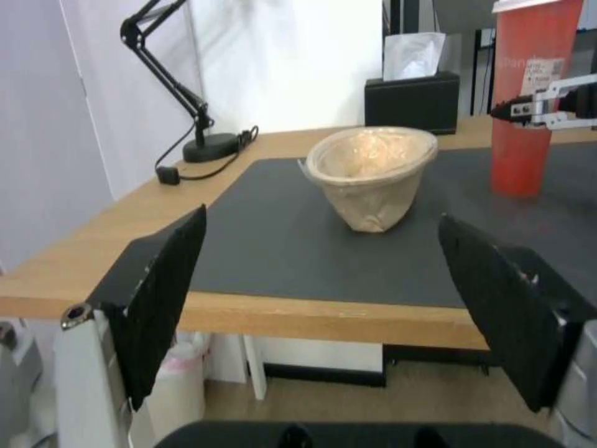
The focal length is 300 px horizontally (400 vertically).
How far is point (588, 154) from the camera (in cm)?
47.2
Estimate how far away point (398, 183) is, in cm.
31.7
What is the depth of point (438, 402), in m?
1.082
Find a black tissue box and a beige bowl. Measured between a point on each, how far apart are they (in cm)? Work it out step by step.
Black tissue box: at (421, 103), depth ≈ 64.8 cm
Beige bowl: at (357, 184), depth ≈ 29.8 cm
Gap in the image plane ≈ 26.8 cm
Depth gap = 64.8 - 29.8 = 35.0 cm
Total distance = √(gap in the image plane² + depth gap²) = √(26.8² + 35.0²) = 44.1 cm
